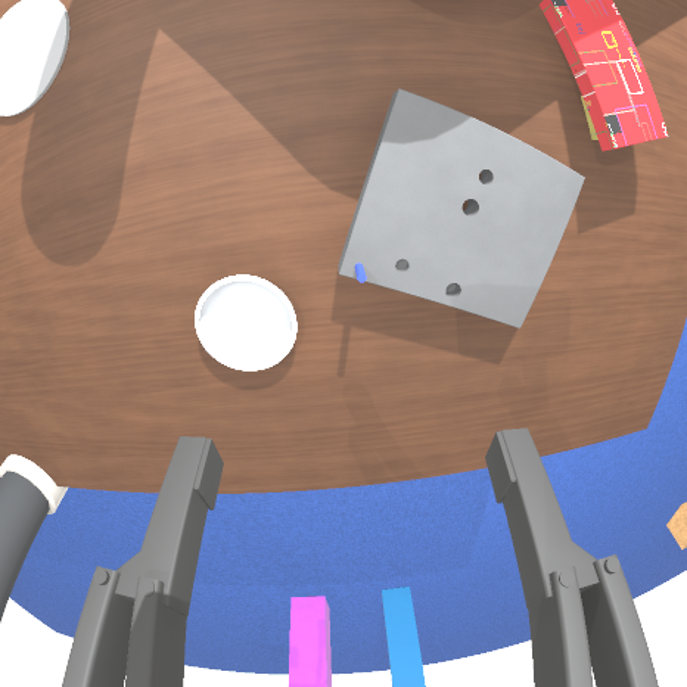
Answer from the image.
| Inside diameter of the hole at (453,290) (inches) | 0.4 inches |
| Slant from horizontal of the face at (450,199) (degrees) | 0 degrees |
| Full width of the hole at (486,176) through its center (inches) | 0.4 inches |
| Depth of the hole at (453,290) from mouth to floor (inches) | 0.4 inches |
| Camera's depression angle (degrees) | 61 degrees |
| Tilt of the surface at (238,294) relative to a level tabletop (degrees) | 2 degrees |
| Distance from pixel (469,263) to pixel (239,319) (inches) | 6.1 inches |
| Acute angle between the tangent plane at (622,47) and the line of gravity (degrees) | 80 degrees |
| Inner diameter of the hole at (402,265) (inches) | 0.3 inches |
